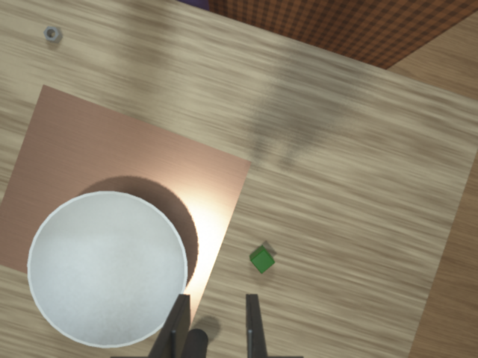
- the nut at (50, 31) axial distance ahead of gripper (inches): 8
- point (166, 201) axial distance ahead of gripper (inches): 9
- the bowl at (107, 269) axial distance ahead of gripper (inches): 9
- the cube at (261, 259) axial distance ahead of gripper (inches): 8
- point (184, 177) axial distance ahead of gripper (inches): 9
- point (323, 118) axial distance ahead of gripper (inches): 9
